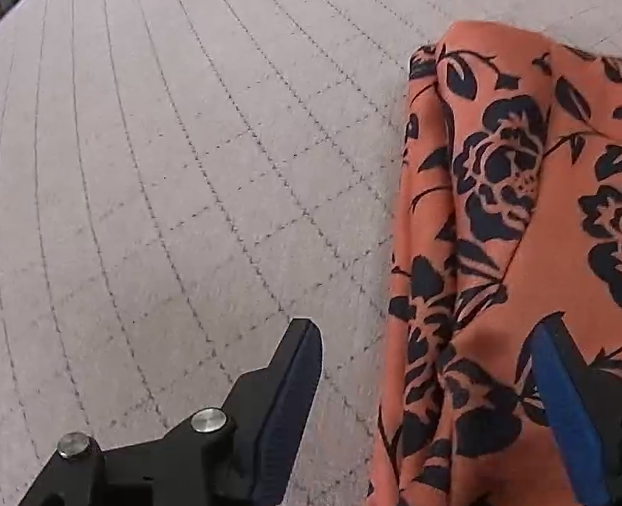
What's the camera's distance to the pale quilted cushion at pixel (154, 155)?
Options: 26.3 cm | 57.5 cm | 12.1 cm
=> 26.3 cm
Which sits closer to the camera, pixel (55, 45) or pixel (317, 318), in this frame?
Options: pixel (55, 45) | pixel (317, 318)
=> pixel (317, 318)
Tell me which of pixel (179, 381) and pixel (592, 346) is more distant from the lens.
Options: pixel (179, 381) | pixel (592, 346)
=> pixel (179, 381)
Where along the depth axis is pixel (156, 128), counting from the camera?
Options: 19.1 cm | 13.1 cm | 27.8 cm
=> 27.8 cm
